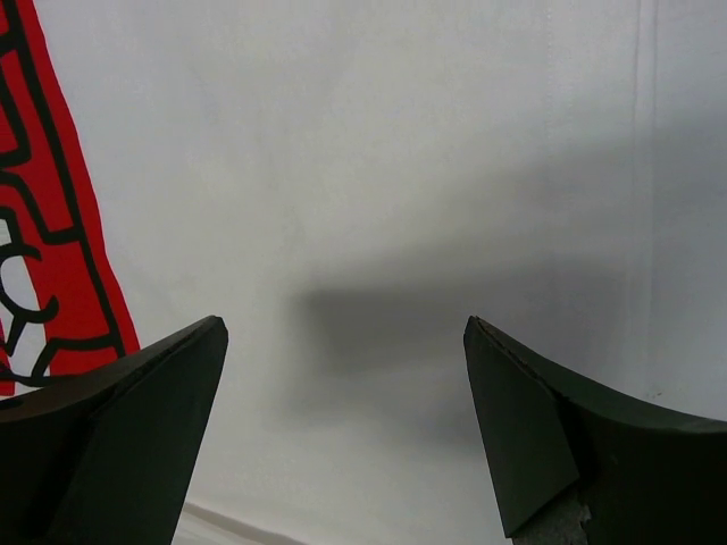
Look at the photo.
Which is nearer in depth, point column 545, row 489 or point column 176, row 216? Answer: point column 545, row 489
In this picture, how far from the camera is point column 257, row 334 (cm)? Answer: roughly 21 centimetres
Give me the direct distance from point column 117, row 489 to point column 176, row 216. Use cm. Answer: roughly 14 centimetres
How far is point column 72, row 421 from me, looking through this camera (cm)? Answer: roughly 7 centimetres
Point column 579, row 367 vs point column 36, row 350, which is nearer the lens? Answer: point column 579, row 367
